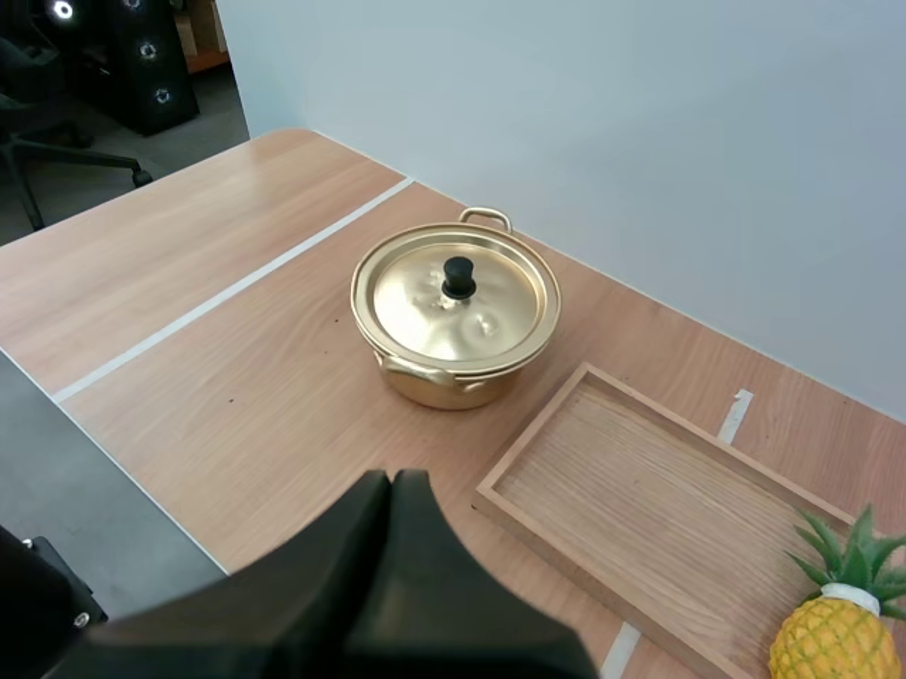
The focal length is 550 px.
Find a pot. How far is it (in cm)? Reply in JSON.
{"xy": [456, 316], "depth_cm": 42.8}
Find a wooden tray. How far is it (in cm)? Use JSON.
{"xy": [667, 504], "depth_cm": 40.8}
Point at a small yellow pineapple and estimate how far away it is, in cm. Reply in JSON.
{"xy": [834, 640], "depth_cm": 29.9}
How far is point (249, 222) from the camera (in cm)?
61.0
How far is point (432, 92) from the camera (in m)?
0.595
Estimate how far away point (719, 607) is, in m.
0.360
